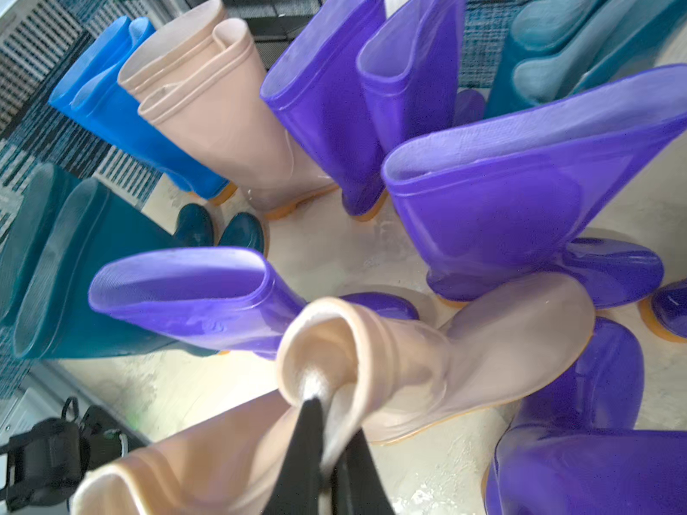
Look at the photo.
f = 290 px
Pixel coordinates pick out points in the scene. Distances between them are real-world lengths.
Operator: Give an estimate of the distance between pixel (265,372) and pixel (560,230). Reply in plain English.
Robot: Going straight from pixel (265,372) to pixel (560,230) covers 0.409 metres.
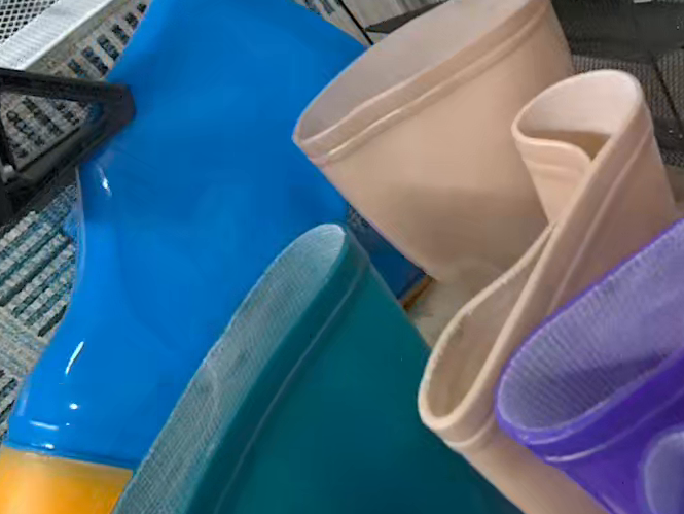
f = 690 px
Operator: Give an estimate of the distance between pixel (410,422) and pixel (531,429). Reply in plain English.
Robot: Going straight from pixel (410,422) to pixel (531,429) covers 0.125 metres.
